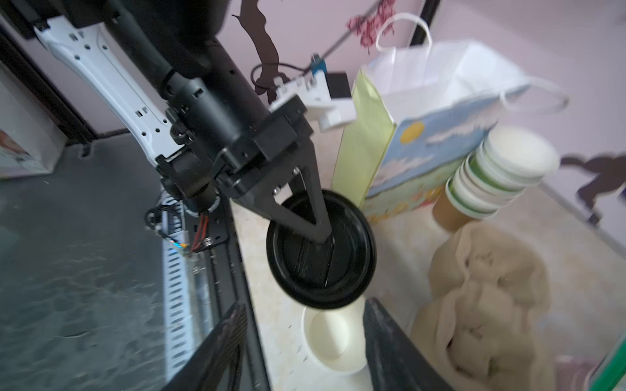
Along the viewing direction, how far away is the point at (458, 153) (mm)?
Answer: roughly 352 millimeters
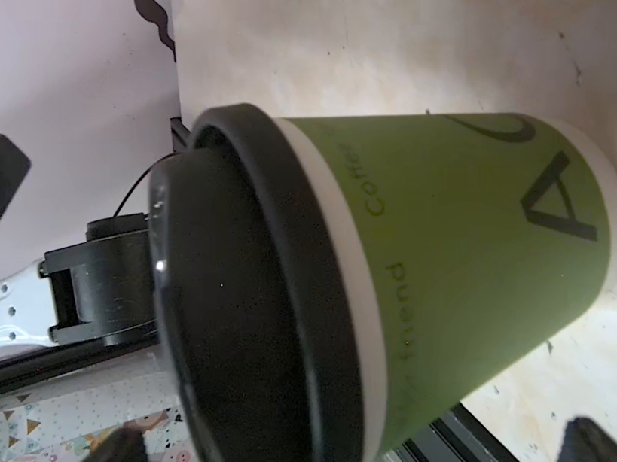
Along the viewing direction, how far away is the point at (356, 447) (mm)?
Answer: roughly 99 millimeters
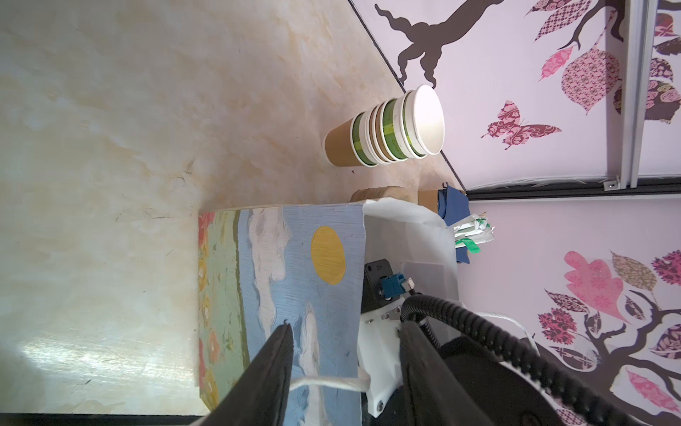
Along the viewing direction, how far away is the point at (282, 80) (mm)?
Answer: roughly 391 millimeters
